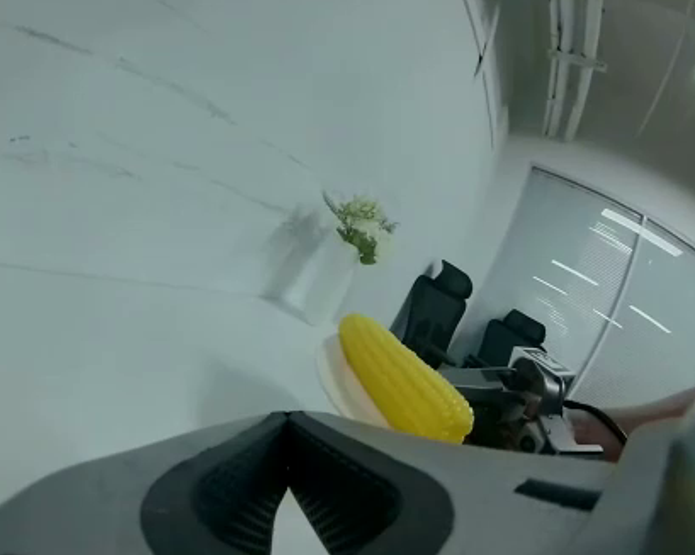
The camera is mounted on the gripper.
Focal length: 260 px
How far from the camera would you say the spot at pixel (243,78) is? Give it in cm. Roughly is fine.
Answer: About 37cm
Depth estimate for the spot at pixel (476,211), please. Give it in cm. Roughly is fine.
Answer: About 224cm
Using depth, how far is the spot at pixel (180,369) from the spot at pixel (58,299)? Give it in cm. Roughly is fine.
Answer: About 20cm
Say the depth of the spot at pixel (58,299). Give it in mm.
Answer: About 201mm
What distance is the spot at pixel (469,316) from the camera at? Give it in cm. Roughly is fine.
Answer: About 241cm
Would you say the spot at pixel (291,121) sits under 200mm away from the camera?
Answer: No
